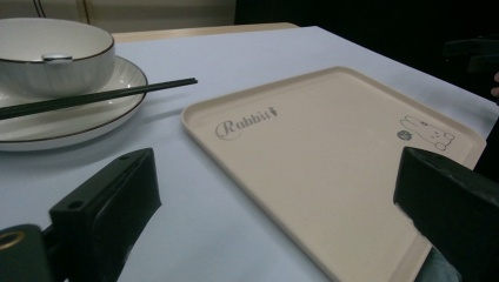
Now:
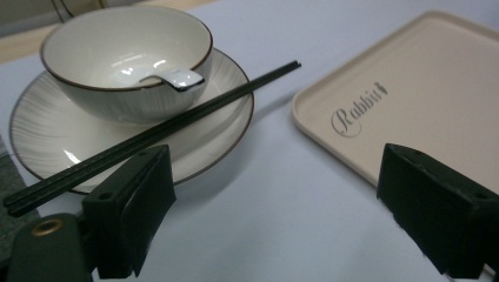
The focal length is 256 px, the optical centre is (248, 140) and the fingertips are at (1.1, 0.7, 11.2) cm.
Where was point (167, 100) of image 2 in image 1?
[54, 79]
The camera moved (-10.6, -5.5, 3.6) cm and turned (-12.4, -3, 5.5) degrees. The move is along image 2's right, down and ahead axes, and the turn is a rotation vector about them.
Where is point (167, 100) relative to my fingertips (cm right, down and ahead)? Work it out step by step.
Same point in image 1: (54, 79)
Lens distortion: small
With the camera's turn undone = (54, 79) rotated by (12.4, 3, -5.5) degrees = (54, 40)
Parallax in x = 54 - 167 = -113 px
Pixels from centre = 54 - 248 = -194 px
Depth = (focal length × move right - pixels from centre × move ahead) / parallax = (256 × (-10.6) - (-194) × 3.6) / (-113) = (-2713.6 - (-698.4)) / (-113) = -2015.2 / (-113) = 17.8 cm
Right of the camera = (x - centre x) × depth / focal length = (167 - 248) × 17.8 / 256 = -5.6 cm
Down from the camera = (y - centre y) × depth / focal length = (100 - 140) × 17.8 / 256 = -2.8 cm
From the fingertips = (right, down, depth) - fingertips = (-5.6, -2.8, 17.8) - (1.1, 0.7, 11.2) = (-6.7, -3.5, 6.6) cm
Between the fingers? no
